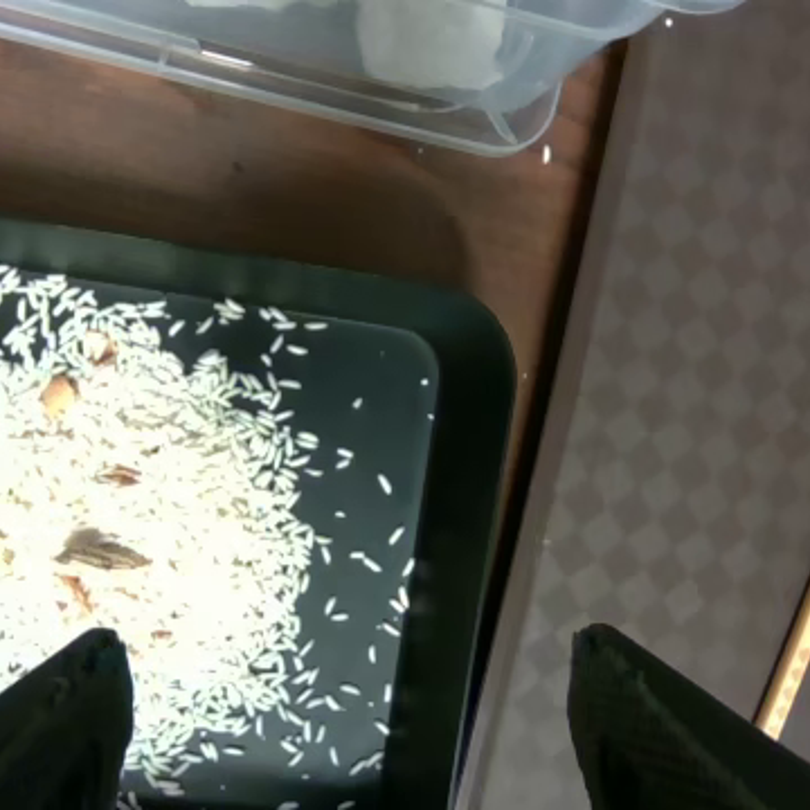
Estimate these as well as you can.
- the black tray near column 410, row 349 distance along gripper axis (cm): 14.6
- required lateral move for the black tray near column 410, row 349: right
